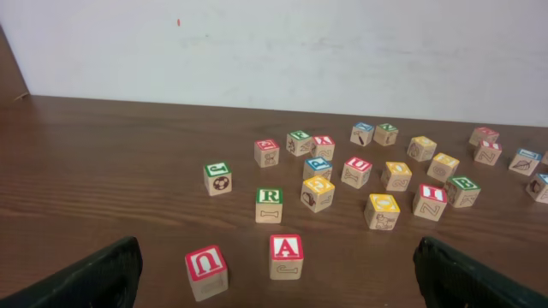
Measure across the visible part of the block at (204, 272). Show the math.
Physical size ≈ 3.2 cm
Endpoints: (189, 278), (226, 266)
Size in pixels = √((226 - 189)² + (278 - 266)²) = 39 px
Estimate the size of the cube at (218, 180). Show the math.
Physical size ≈ 4.0 cm
Endpoints: (215, 163), (221, 193)
Size in pixels = √((221 - 215)² + (193 - 163)²) = 31 px
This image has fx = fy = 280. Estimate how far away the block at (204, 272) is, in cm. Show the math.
Distance = focal length × physical size / size in pixels = 280 × 3.2 / 39 = 23.0 cm
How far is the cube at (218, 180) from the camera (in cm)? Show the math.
Distance = focal length × physical size / size in pixels = 280 × 4.0 / 31 = 36.1 cm
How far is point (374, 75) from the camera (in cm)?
57.7
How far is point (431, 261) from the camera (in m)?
0.083
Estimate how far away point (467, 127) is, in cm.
60.1
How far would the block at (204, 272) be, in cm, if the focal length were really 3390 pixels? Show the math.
Distance = focal length × physical size / size in pixels = 3390 × 3.2 / 39 = 278.2 cm
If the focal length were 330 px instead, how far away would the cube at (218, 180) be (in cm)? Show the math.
Distance = focal length × physical size / size in pixels = 330 × 4.0 / 31 = 42.6 cm
